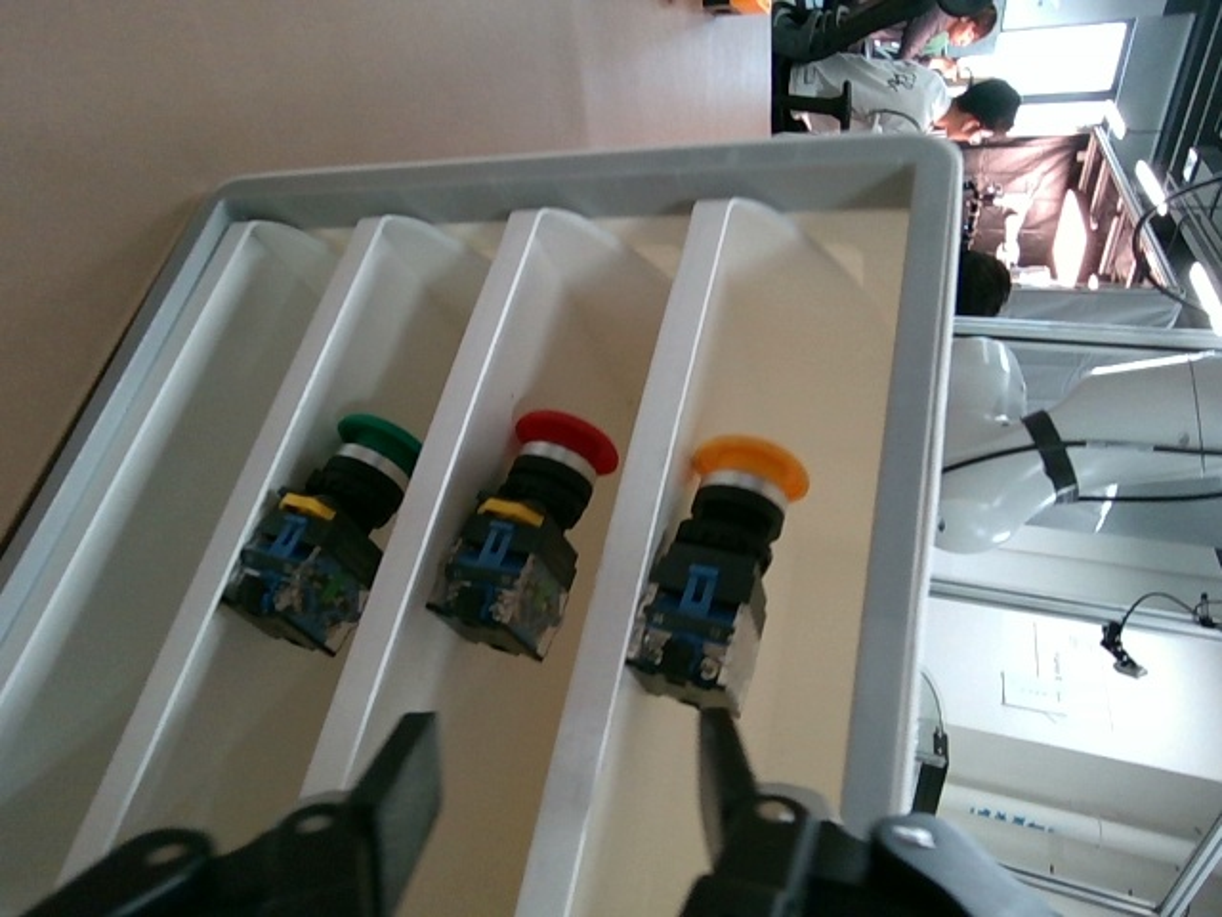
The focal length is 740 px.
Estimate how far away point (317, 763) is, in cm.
19.1
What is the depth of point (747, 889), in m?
0.089
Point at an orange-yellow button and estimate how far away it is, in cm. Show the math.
Position in the image: (751, 463)
Opposite edges: (697, 447), (809, 479)
Span in pixels = sqrt((809 - 697)^2 + (479 - 447)^2) = 116 px
Actual span ≈ 3.6 cm
Distance from the camera = focal length * actual span / span in pixels = 740 * 3.6 / 116 = 23.0 cm
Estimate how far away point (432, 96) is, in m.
0.434
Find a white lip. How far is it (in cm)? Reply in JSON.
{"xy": [631, 572], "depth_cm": 19.3}
